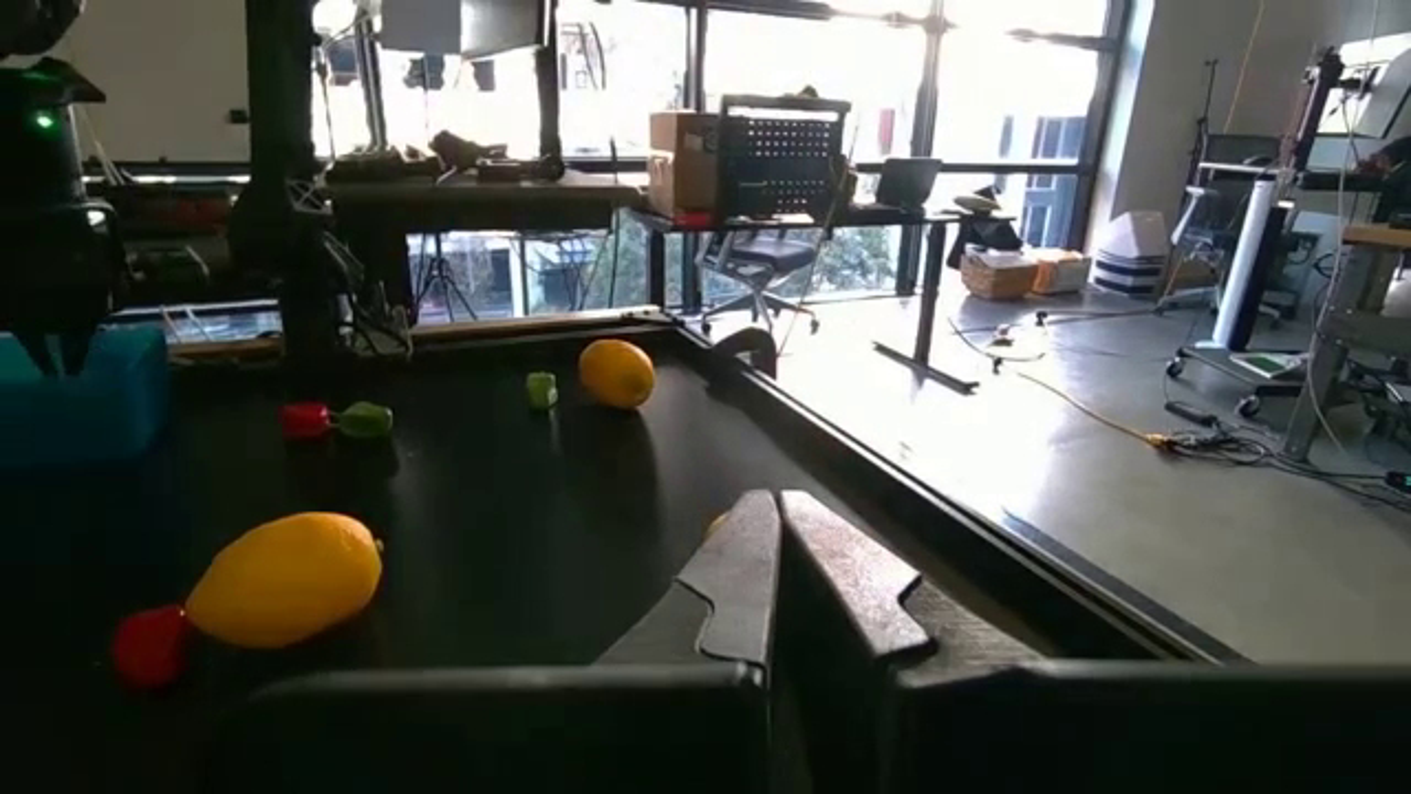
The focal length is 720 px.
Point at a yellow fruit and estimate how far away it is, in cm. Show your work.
Location: (287, 583)
Endpoints: (256, 527), (308, 636)
Apparent size = √((308 - 256)² + (636 - 527)²) = 121 px
Physical size ≈ 5.6 cm
Distance from the camera = focal length · physical size / apparent size = 720 · 5.6 / 121 = 33.3 cm
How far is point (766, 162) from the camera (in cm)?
252.2
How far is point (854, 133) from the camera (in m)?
2.64
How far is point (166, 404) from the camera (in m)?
0.58
